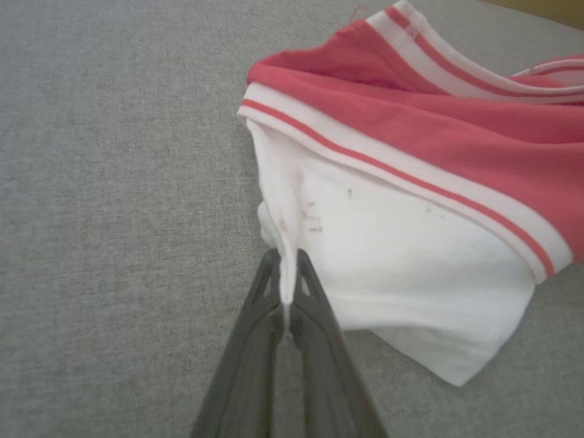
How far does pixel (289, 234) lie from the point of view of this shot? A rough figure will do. 103 mm
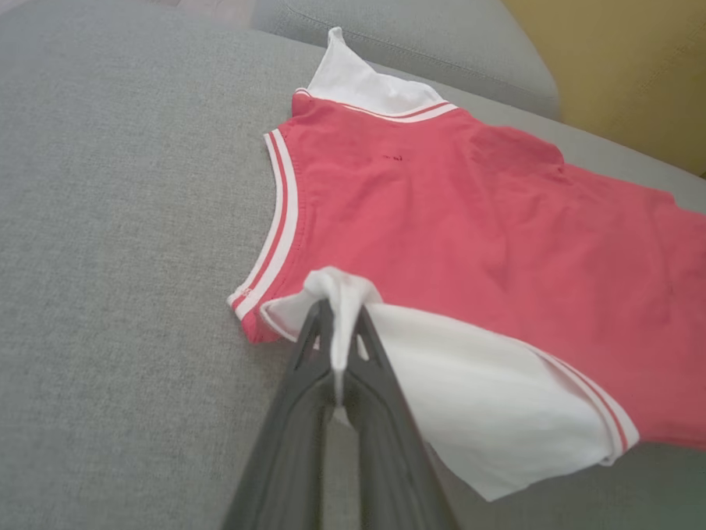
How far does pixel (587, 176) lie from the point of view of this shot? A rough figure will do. 384 mm
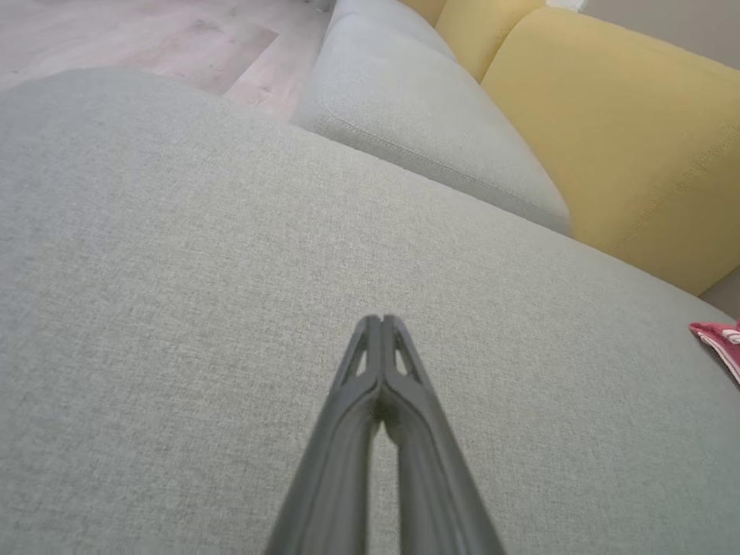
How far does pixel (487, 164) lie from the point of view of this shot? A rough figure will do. 690 mm
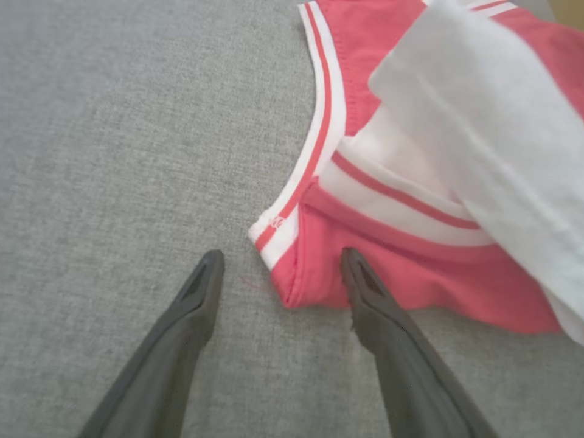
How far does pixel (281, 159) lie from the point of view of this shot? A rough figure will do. 124 mm
